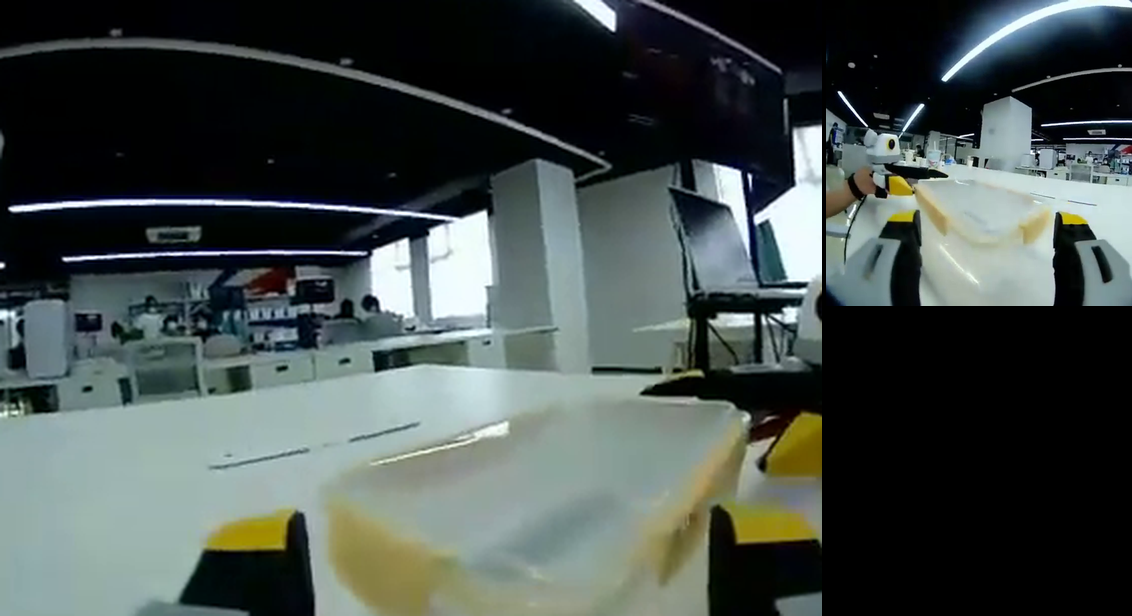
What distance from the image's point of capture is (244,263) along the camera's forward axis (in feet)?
20.760

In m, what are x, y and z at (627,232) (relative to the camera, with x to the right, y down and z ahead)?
(2.504, -0.915, 4.466)

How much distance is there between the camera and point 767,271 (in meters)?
1.164

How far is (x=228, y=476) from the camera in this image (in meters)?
0.402

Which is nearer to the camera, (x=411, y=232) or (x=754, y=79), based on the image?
(x=754, y=79)

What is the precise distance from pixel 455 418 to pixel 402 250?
18.123 ft

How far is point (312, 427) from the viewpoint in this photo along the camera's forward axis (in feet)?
1.957

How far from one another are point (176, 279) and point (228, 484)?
6529mm

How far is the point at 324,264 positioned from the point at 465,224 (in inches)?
89.55

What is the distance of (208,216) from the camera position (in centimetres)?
547.5

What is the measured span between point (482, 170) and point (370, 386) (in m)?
4.495

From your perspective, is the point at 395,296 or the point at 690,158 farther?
the point at 395,296

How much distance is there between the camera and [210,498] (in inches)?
13.32

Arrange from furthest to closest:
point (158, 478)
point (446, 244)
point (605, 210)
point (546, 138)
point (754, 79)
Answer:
point (446, 244) → point (605, 210) → point (546, 138) → point (754, 79) → point (158, 478)

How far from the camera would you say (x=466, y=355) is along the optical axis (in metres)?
3.100

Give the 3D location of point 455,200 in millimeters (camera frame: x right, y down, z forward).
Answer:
(580, -1455, 5603)

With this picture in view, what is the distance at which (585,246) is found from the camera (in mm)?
4844

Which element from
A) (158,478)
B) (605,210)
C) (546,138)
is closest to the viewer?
(158,478)

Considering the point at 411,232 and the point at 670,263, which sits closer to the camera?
the point at 670,263

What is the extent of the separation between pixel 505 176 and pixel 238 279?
4.234 meters

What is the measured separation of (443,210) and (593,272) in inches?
85.30

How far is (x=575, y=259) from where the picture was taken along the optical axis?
175.85 inches

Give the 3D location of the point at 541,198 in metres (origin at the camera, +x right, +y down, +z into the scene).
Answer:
(1.361, -1.193, 4.308)
